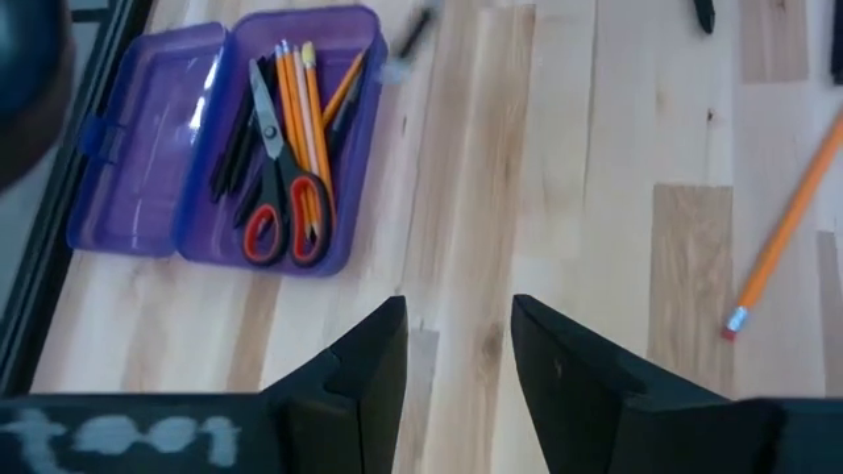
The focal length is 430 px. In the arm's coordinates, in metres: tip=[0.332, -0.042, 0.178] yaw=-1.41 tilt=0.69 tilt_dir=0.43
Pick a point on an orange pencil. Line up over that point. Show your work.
Orange pencil: pixel (768, 258)
Where the gripper would land: (501, 354)
Offset right in the picture ≈ 0.163 m
Offset up in the picture ≈ 0.053 m
Picture right, in the arm's axes = (cos(yaw), sin(yaw)) = (cos(-1.41), sin(-1.41)) = (0.160, -0.987)
Picture up, in the arm's axes = (-sin(yaw), cos(yaw)) = (0.987, 0.160)
Move = offset right × picture right + offset up × picture up = 0.163 × (0.160, -0.987) + 0.053 × (0.987, 0.160) = (0.078, -0.152) m
New position = tip + move = (0.332, -0.042) + (0.078, -0.152) = (0.410, -0.194) m
Distance to move = √(0.078² + (-0.152)²) = 0.171 m
Lined up already (within 0.02 m)? 0.171 ≥ 0.02, so no
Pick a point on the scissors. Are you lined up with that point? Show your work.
Scissors: pixel (287, 183)
Where the gripper would land: (501, 354)
Offset right in the picture ≈ -0.148 m
Offset up in the picture ≈ 0.123 m
Picture right, in the arm's axes = (cos(yaw), sin(yaw)) = (cos(-1.41), sin(-1.41)) = (0.160, -0.987)
Picture up, in the arm's axes = (-sin(yaw), cos(yaw)) = (0.987, 0.160)
Move = offset right × picture right + offset up × picture up = -0.148 × (0.160, -0.987) + 0.123 × (0.987, 0.160) = (0.098, 0.166) m
New position = tip + move = (0.332, -0.042) + (0.098, 0.166) = (0.430, 0.124) m
Distance to move = √(0.098² + 0.166²) = 0.193 m
Lined up (within 0.02 m)? 0.193 ≥ 0.02, so no
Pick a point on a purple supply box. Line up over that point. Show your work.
Purple supply box: pixel (148, 215)
Where the gripper would land: (501, 354)
Offset right in the picture ≈ -0.304 m
Offset up in the picture ≈ 0.122 m
Picture right, in the arm's axes = (cos(yaw), sin(yaw)) = (cos(-1.41), sin(-1.41)) = (0.160, -0.987)
Picture up, in the arm's axes = (-sin(yaw), cos(yaw)) = (0.987, 0.160)
Move = offset right × picture right + offset up × picture up = -0.304 × (0.160, -0.987) + 0.122 × (0.987, 0.160) = (0.072, 0.320) m
New position = tip + move = (0.332, -0.042) + (0.072, 0.320) = (0.404, 0.278) m
Distance to move = √(0.072² + 0.320²) = 0.328 m
Lined up already (within 0.02 m)? 0.328 ≥ 0.02, so no
